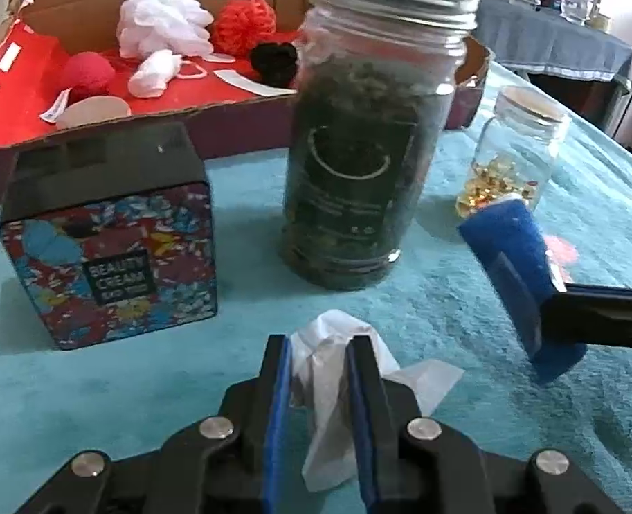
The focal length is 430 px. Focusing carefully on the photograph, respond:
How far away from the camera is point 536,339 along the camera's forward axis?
14.6 centimetres

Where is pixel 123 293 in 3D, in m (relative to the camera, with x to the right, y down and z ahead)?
(-0.066, 0.013, 0.135)

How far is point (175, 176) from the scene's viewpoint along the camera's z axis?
0.389 ft

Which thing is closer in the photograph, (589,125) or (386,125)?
(386,125)

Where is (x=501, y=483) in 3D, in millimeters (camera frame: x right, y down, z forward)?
(36, 44, 68)

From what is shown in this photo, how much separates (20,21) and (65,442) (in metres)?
0.387

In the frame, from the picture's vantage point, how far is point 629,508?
0.366ft

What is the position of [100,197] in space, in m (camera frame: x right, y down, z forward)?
(-0.061, -0.016, 0.108)

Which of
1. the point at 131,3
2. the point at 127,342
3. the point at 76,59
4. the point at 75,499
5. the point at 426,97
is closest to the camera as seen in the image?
the point at 75,499

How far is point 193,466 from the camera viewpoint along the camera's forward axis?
0.069 m

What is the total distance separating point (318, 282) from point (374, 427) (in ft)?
0.340

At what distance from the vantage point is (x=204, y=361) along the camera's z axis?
0.149 metres

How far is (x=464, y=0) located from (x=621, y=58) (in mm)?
1698

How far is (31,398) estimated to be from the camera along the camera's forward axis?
0.123 m

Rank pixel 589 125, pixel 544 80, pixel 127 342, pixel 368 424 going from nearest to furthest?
pixel 368 424 → pixel 127 342 → pixel 589 125 → pixel 544 80

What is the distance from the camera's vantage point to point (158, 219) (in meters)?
0.121

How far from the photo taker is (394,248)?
17.9cm

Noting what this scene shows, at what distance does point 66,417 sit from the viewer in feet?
0.401

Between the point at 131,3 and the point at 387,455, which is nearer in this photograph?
the point at 387,455

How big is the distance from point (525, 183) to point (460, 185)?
0.064 meters

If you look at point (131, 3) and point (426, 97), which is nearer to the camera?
point (426, 97)

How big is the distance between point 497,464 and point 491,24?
1.095 meters
